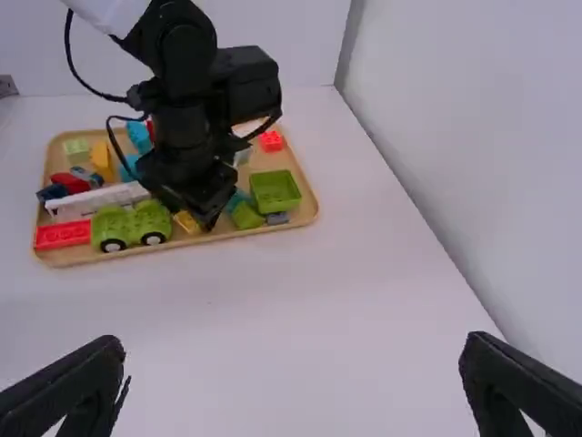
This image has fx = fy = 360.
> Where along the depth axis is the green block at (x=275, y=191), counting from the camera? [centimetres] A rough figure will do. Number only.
51
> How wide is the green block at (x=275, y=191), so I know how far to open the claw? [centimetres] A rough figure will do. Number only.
6
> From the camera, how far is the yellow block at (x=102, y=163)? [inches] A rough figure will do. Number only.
20
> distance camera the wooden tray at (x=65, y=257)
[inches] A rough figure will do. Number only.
17
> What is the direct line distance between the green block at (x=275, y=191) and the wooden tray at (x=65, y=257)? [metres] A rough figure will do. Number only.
0.28
